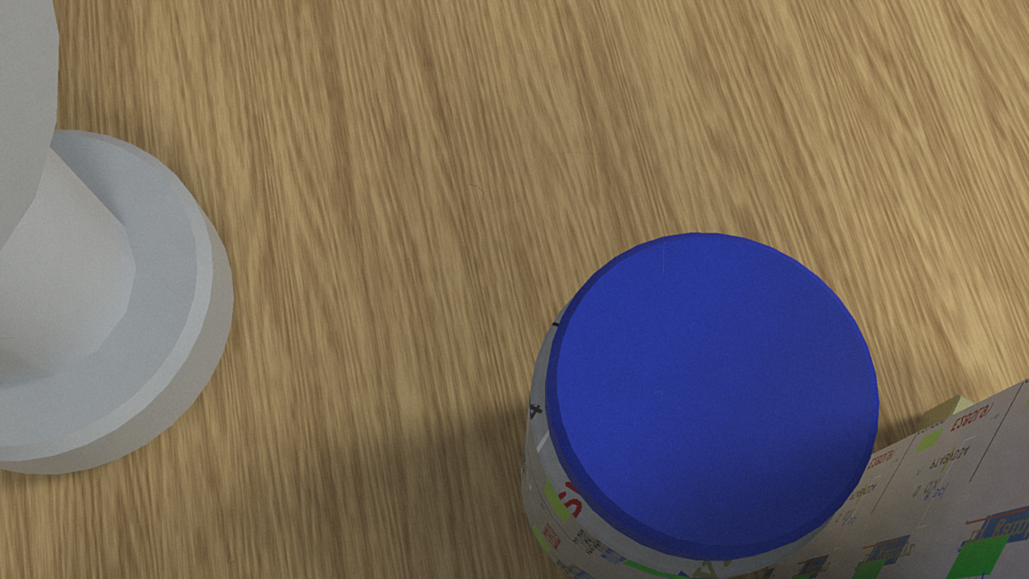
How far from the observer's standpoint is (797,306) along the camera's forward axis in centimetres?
20.7

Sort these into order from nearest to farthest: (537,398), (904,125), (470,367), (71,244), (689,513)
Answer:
1. (689,513)
2. (537,398)
3. (71,244)
4. (470,367)
5. (904,125)

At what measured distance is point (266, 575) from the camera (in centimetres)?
32.6

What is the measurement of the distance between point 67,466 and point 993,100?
371 millimetres

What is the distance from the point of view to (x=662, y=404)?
20.0cm

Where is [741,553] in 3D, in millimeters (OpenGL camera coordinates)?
(45, -52, -192)

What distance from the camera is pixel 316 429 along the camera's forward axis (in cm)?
34.3

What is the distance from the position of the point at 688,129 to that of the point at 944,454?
19.1 cm

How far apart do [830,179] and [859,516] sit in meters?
0.159

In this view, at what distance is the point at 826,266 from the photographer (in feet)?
1.198

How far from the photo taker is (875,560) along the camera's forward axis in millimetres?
224

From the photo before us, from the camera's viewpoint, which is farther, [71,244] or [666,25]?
[666,25]

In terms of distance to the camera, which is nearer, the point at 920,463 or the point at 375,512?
the point at 920,463

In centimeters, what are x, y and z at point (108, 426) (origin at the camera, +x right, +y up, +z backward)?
(-12.9, -4.3, -31.0)

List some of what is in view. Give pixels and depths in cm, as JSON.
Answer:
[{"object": "jar", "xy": [695, 413], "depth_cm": 20.0}]

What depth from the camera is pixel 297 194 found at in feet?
1.223

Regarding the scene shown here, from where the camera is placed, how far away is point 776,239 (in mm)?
369

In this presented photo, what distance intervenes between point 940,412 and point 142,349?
0.264 metres
